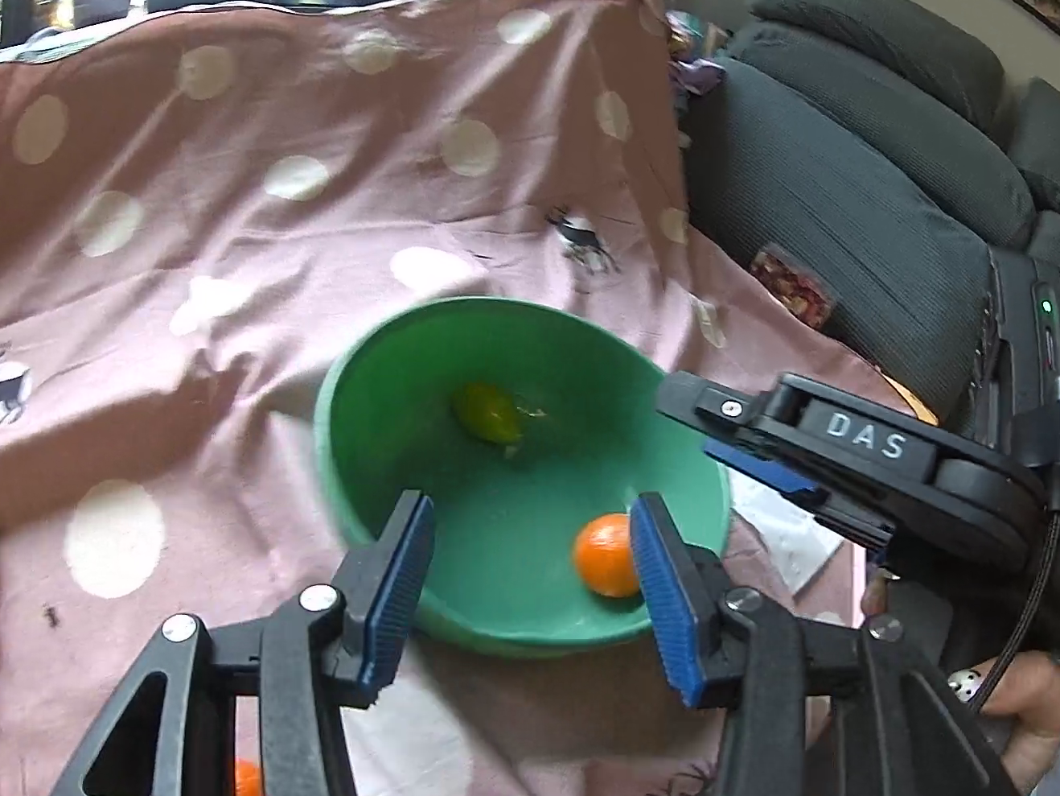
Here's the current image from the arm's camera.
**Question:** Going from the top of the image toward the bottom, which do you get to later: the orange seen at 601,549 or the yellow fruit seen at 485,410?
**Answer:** the orange

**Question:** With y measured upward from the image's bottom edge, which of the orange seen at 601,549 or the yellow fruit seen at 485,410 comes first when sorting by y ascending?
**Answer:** the orange

